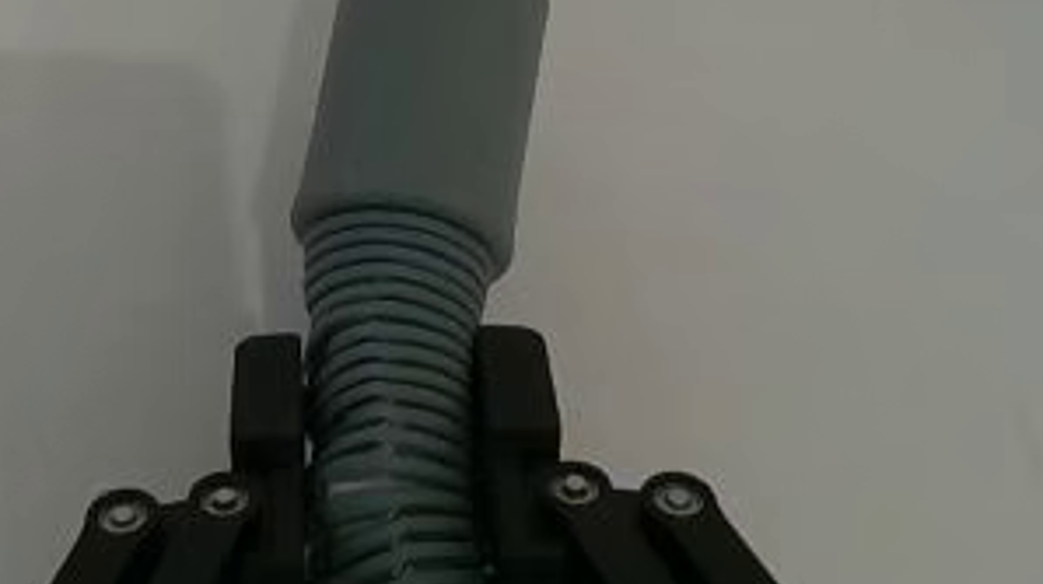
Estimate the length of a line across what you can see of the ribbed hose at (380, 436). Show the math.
Real size: about 1.9 cm
Edge pixels: (312, 439), (469, 434)
Apparent size = sqrt((469 - 312)^2 + (439 - 434)^2) = 157 px
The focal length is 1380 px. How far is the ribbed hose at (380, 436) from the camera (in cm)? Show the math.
Depth = focal length * real size / apparent size = 1380 * 1.9 / 157 = 16.7 cm
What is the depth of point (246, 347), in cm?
16.9
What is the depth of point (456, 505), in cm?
15.8
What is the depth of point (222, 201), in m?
0.202
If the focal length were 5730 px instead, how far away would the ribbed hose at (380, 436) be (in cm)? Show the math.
Depth = focal length * real size / apparent size = 5730 * 1.9 / 157 = 69.3 cm
